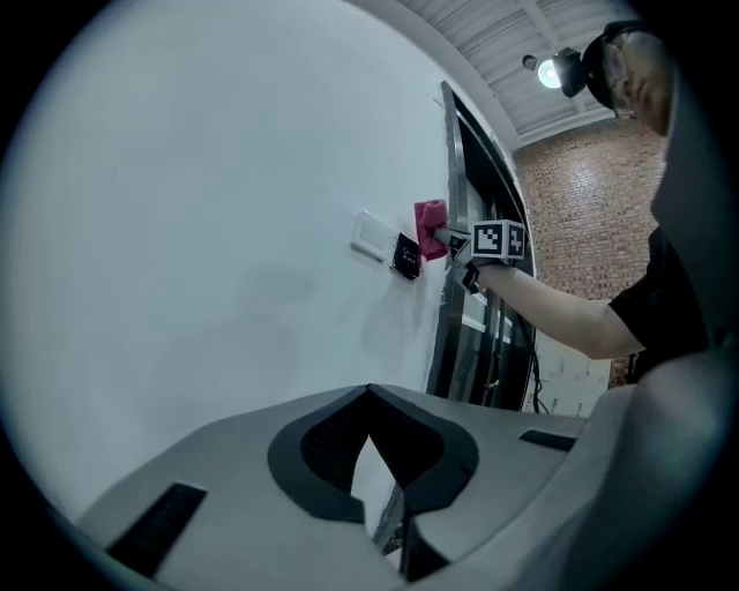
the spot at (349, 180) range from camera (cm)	33.1
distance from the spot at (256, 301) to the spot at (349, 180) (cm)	29.5
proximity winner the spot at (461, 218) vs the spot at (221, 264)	spot at (221, 264)
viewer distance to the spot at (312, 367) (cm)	27.0
